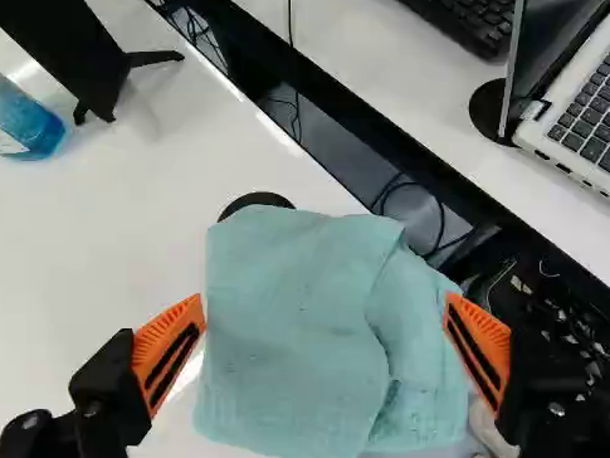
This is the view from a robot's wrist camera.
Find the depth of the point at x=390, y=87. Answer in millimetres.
339 millimetres

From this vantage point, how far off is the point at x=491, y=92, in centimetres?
32.0 centimetres

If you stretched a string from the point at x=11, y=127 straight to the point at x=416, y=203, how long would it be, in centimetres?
98.9 centimetres

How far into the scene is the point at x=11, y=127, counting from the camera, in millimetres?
325 millimetres

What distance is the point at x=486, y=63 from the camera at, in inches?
13.2 inches

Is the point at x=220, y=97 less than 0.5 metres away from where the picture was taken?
yes

